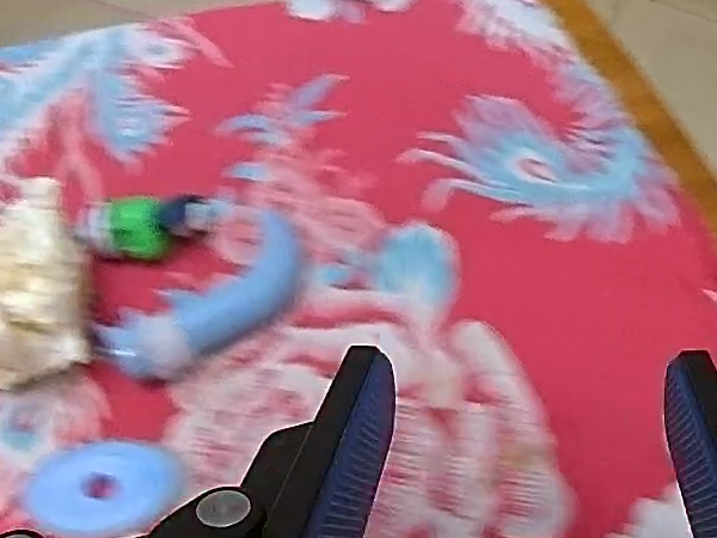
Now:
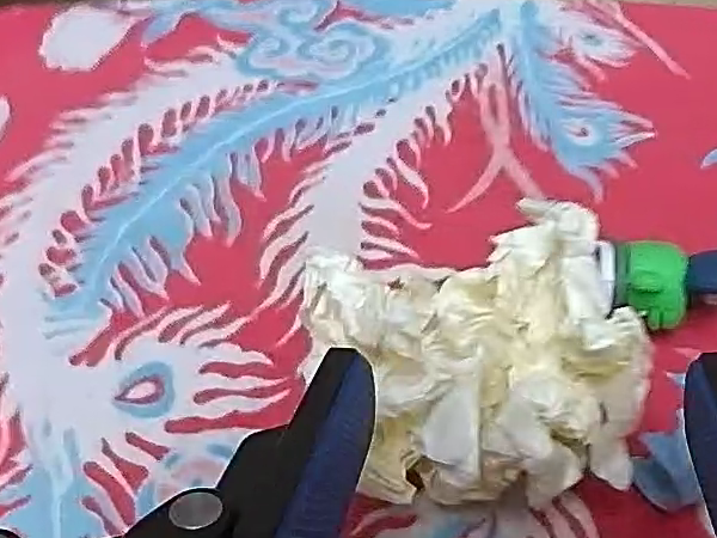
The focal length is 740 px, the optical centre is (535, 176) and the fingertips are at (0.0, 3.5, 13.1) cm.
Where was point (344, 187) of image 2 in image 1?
out of view
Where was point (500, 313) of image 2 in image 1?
out of view
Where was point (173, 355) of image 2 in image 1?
out of view
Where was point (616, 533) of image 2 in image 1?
[118, 404]
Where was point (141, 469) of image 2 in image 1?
out of view
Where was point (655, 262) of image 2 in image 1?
[130, 211]
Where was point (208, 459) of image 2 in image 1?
out of view
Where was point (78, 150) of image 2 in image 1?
out of view
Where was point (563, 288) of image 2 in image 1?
[26, 234]
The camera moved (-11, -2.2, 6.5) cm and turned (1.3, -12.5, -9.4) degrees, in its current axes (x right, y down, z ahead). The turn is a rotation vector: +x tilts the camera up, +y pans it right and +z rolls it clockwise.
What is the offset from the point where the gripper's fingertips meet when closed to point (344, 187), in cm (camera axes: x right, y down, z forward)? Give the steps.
Same point in image 1: out of view, so can't triangulate
Depth ~ 20.2 cm
Right of the camera = (x - centre x) * depth / focal length = (344 - 535) * 20.2 / 740 = -5.2 cm
Down from the camera = (y - centre y) * depth / focal length = (187 - 176) * 20.2 / 740 = 0.3 cm
Offset = (right, down, depth) - fingertips = (-5.2, 0.3, 20.2) - (0.0, 3.5, 13.1) = (-5.2, -3.2, 7.1) cm
Would closing now pinch that exact spot? no
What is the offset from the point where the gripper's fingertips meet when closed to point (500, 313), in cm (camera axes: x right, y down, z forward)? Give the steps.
Same point in image 1: out of view, so can't triangulate
Depth ~ 13.6 cm
Right of the camera = (x - centre x) * depth / focal length = (500 - 535) * 13.6 / 740 = -0.6 cm
Down from the camera = (y - centre y) * depth / focal length = (313 - 176) * 13.6 / 740 = 2.5 cm
Offset = (right, down, depth) - fingertips = (-0.6, 2.5, 13.6) - (0.0, 3.5, 13.1) = (-0.6, -1.0, 0.5) cm
Would closing now pinch that exact spot? maybe
